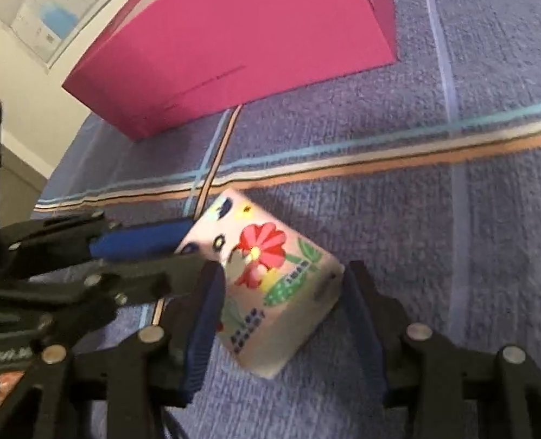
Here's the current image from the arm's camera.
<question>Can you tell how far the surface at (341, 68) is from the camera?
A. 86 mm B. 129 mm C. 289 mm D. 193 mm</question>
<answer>D</answer>
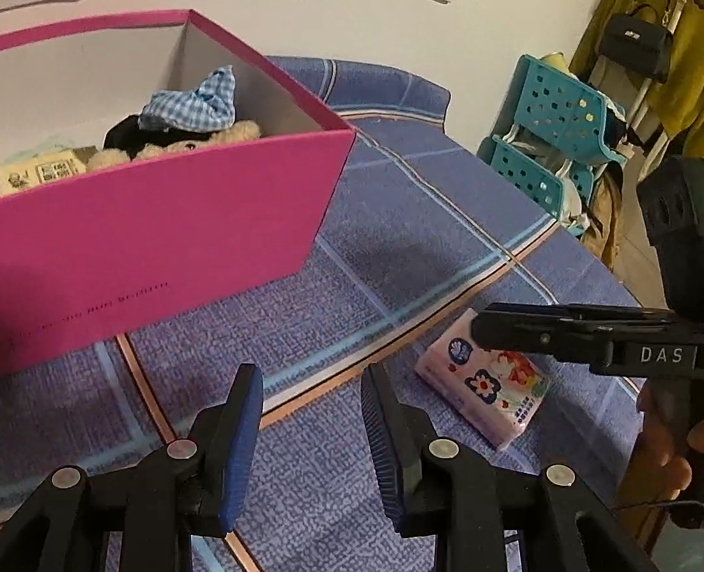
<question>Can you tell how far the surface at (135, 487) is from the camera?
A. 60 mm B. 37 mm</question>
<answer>A</answer>
